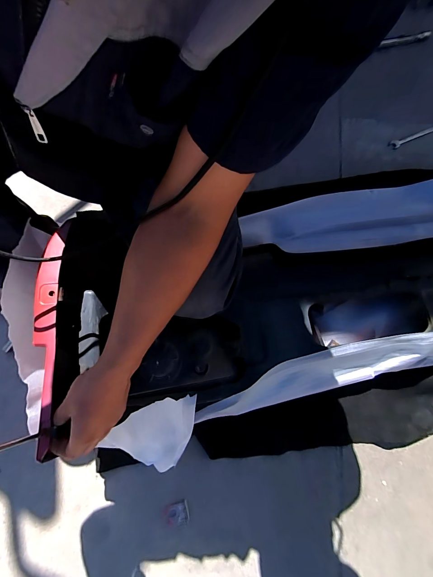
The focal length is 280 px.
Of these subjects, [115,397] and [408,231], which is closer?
[115,397]

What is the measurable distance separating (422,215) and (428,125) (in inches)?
11.10

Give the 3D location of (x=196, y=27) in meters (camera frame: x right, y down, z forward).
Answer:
(-0.012, -0.164, 0.176)

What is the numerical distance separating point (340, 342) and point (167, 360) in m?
0.409

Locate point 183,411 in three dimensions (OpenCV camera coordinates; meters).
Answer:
(-0.051, 0.187, 0.425)

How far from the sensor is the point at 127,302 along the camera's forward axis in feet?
1.087

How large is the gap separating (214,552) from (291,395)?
0.325 meters

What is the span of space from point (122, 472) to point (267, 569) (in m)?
0.323

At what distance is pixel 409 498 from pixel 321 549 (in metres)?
0.195

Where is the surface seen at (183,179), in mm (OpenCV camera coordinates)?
(-31, -101, 260)

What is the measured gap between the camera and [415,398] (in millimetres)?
601

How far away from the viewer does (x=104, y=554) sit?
52.2 cm

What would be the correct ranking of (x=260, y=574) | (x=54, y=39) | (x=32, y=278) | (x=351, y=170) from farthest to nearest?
(x=351, y=170), (x=260, y=574), (x=32, y=278), (x=54, y=39)

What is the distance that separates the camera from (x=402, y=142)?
30.17 inches

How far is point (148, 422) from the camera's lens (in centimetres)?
44.3

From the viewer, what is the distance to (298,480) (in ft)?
1.767

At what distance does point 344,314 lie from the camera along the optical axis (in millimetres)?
634

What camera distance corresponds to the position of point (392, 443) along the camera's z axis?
22.25 inches

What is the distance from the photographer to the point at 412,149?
76.6cm

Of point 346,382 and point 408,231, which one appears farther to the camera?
point 408,231

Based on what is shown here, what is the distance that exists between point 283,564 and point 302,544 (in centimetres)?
4.8

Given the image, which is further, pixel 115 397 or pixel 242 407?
pixel 242 407

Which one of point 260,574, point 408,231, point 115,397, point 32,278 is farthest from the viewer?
point 408,231
